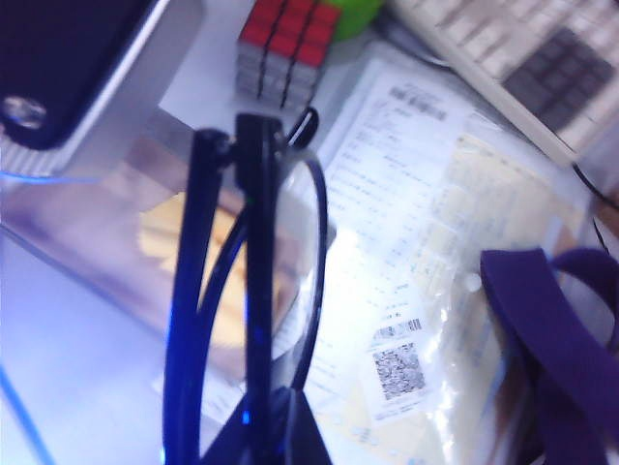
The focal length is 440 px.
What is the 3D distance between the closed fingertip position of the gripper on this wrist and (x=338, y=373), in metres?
0.188

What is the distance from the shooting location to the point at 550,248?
335mm

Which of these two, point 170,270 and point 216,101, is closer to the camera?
point 170,270

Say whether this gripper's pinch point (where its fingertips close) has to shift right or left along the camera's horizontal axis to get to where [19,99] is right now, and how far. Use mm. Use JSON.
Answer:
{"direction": "left", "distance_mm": 58}

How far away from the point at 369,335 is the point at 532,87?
9.14 inches

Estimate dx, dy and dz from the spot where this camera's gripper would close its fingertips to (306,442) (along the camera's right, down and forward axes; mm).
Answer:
(7, 1, -15)

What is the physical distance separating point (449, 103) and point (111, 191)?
0.263 m

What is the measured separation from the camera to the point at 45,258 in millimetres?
271

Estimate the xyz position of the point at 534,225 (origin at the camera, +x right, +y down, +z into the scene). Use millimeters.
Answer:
(168, -4, 338)

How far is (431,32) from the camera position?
0.356 metres

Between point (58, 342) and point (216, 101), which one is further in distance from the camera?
point (216, 101)

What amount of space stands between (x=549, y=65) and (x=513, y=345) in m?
0.220

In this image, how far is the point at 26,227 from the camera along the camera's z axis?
26.4cm

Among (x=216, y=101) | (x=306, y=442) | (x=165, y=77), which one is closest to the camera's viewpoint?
(x=306, y=442)

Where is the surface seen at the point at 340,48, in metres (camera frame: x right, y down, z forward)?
(0.021, -0.150, 0.364)

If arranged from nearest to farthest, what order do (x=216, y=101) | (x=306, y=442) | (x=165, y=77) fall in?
(x=306, y=442) < (x=165, y=77) < (x=216, y=101)

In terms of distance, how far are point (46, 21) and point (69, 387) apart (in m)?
0.221

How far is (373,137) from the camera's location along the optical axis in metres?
0.337

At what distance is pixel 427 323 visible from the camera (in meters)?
0.295

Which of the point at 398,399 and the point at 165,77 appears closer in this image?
the point at 165,77

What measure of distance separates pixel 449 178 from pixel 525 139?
8.3 cm

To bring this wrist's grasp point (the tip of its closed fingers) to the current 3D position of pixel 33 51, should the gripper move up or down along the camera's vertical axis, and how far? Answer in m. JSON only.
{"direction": "up", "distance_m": 0.078}

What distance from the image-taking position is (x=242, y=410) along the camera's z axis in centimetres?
8.6

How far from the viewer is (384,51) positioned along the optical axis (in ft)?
1.210

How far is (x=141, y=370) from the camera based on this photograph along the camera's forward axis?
0.264 metres

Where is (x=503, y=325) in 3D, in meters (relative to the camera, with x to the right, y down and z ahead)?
(0.129, 0.065, 0.301)
